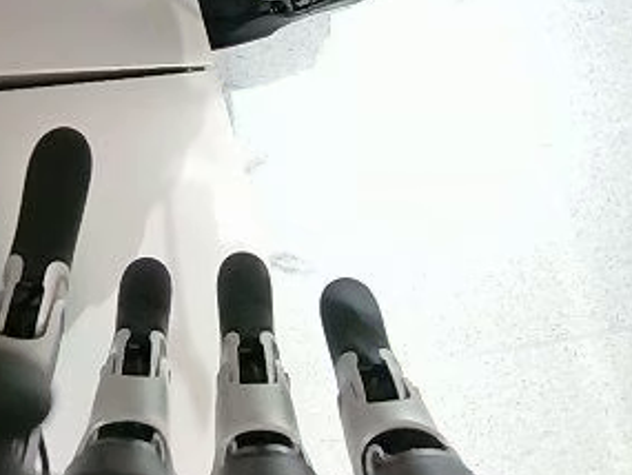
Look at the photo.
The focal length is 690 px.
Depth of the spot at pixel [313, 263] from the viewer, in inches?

25.5 in.

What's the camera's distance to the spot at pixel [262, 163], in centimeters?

62.5 cm.

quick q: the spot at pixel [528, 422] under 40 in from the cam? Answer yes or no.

Yes.

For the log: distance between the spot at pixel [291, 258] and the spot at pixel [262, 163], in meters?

0.091 m.

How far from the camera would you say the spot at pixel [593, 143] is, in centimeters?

62.9 cm.

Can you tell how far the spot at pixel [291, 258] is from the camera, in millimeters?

646 mm.

